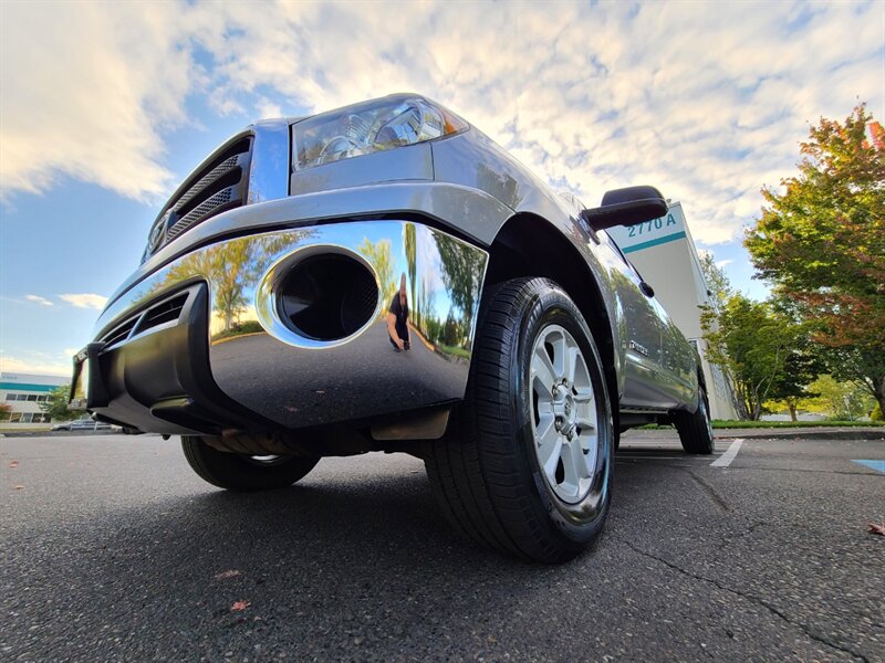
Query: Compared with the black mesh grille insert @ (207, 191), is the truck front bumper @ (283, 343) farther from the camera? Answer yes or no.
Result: No
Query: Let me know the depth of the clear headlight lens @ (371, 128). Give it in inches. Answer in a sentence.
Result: The clear headlight lens @ (371, 128) sits 68.8 in from the camera.
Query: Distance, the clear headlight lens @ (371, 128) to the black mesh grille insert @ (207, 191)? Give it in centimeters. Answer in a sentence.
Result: The actual distance between the clear headlight lens @ (371, 128) and the black mesh grille insert @ (207, 191) is close to 66.0 cm.
